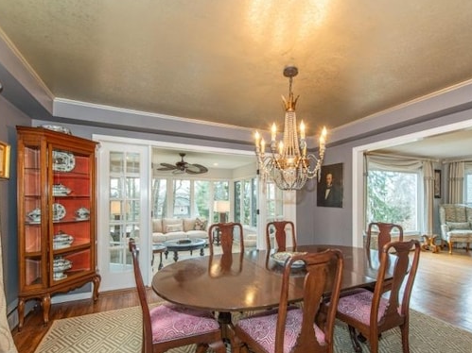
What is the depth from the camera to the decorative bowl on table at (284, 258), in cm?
233.6
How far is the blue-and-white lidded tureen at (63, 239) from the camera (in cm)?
289.1
